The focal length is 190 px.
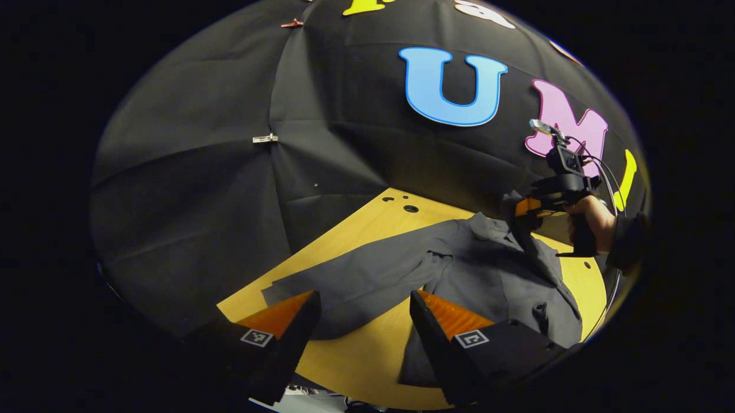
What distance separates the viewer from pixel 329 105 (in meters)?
0.630

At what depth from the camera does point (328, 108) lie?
64.1cm

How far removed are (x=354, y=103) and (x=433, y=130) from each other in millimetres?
309

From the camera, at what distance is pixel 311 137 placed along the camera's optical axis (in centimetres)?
66.2

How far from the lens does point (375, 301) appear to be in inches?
11.07

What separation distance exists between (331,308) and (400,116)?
0.629 meters

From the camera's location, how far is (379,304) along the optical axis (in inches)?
10.90

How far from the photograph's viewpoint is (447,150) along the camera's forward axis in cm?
55.0

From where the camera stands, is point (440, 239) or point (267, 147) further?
point (267, 147)

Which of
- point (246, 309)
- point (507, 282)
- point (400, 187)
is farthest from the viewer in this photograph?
point (400, 187)

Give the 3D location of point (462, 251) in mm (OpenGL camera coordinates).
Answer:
(242, -127, -421)

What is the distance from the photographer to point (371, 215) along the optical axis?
568mm

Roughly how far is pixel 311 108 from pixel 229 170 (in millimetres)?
401

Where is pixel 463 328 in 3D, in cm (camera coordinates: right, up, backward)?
(5.7, -8.1, -7.7)

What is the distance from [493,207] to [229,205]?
94.1 centimetres

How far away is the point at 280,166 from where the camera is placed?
2.096ft

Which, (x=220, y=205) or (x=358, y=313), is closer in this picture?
(x=358, y=313)

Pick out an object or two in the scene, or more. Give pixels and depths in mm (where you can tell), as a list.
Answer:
- yellow wooden table [367, 359]
- small clip [266, 139]: 568 mm
- grey collared garment [490, 271]: 351 mm
